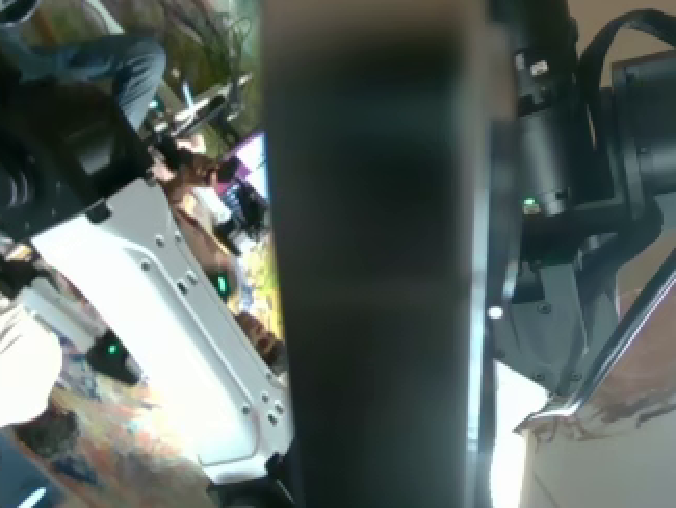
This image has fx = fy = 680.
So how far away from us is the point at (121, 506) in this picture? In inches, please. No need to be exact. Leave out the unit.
153
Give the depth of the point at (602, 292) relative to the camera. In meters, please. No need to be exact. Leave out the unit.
0.28
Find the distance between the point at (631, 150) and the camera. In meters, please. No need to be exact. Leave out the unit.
0.26
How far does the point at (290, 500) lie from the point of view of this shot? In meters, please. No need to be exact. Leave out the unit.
0.43
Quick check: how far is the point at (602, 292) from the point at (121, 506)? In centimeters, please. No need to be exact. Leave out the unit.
408
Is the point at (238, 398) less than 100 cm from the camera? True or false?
true
